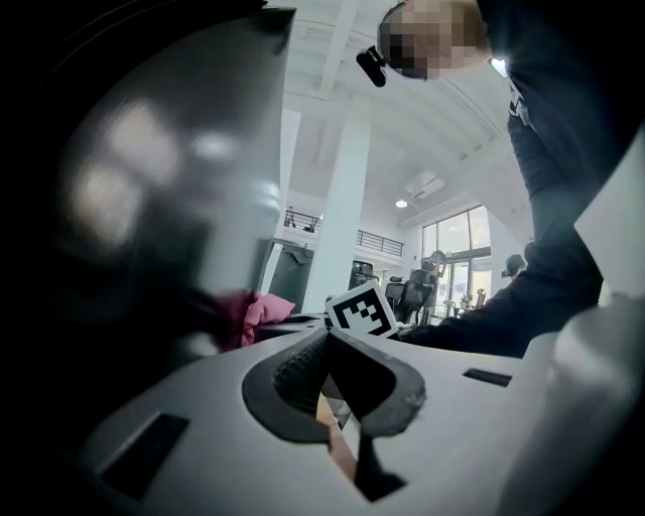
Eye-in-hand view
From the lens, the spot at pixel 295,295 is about 121 centimeters away.
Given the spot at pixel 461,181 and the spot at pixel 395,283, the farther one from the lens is the spot at pixel 395,283.
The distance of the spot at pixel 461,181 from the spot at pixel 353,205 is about 184 centimeters.
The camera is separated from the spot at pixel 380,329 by 15 centimeters.
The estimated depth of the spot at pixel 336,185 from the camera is 89 centimeters.
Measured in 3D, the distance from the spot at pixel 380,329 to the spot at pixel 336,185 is 90 centimeters.
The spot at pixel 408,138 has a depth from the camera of 128 centimeters.
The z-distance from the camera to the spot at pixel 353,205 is 90 centimeters.
